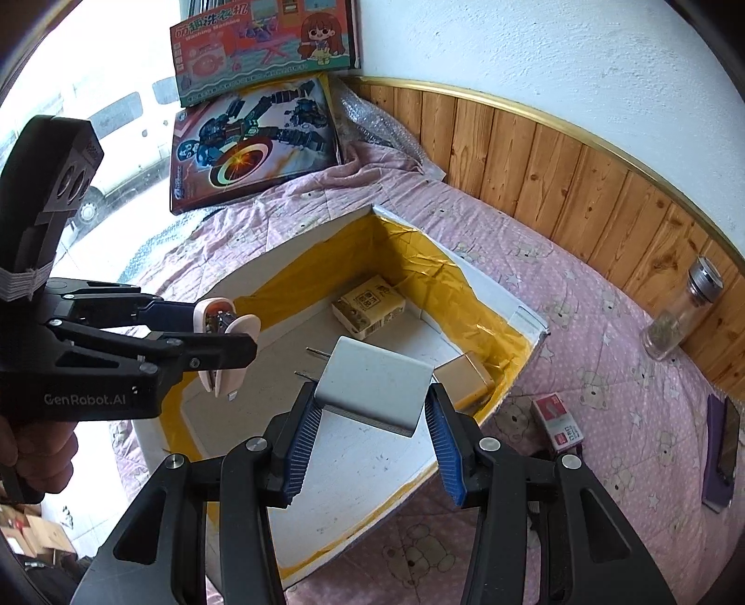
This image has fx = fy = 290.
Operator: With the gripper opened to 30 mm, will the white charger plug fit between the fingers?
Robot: no
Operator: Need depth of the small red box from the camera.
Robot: I'd say 240 mm.
